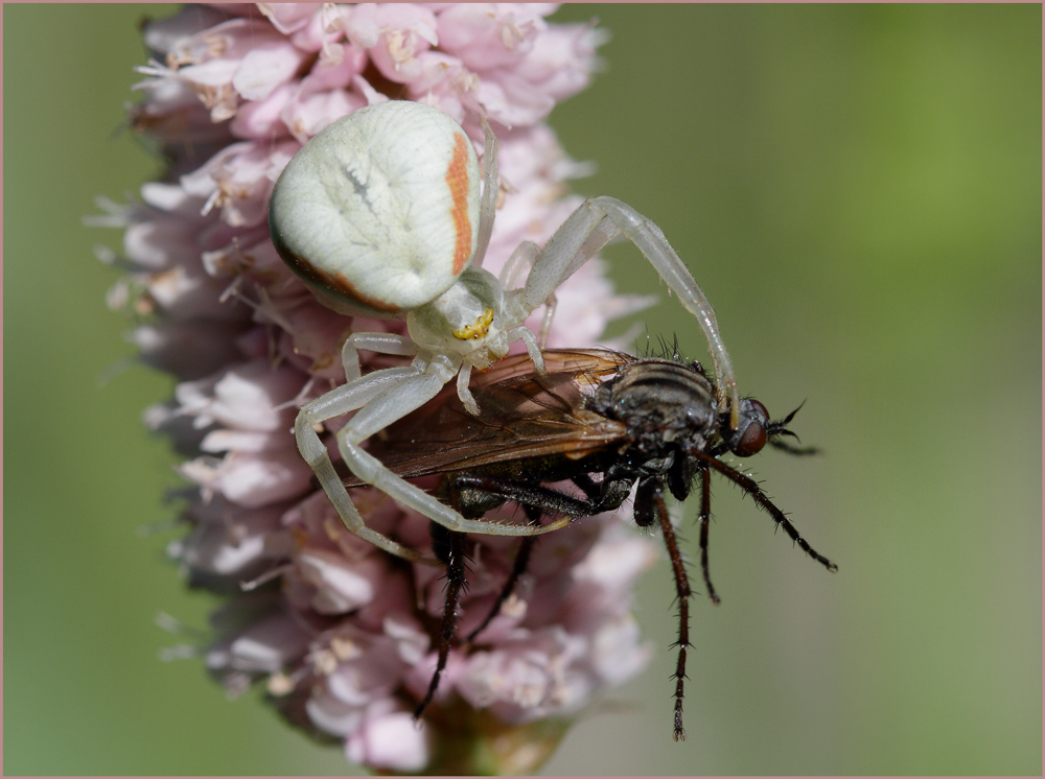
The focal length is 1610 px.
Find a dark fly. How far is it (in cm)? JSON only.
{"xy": [584, 449], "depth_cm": 4.8}
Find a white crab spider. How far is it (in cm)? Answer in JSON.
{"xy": [432, 273], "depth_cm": 4.7}
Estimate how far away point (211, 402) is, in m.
0.051
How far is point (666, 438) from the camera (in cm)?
4.8
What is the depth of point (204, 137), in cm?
5.1
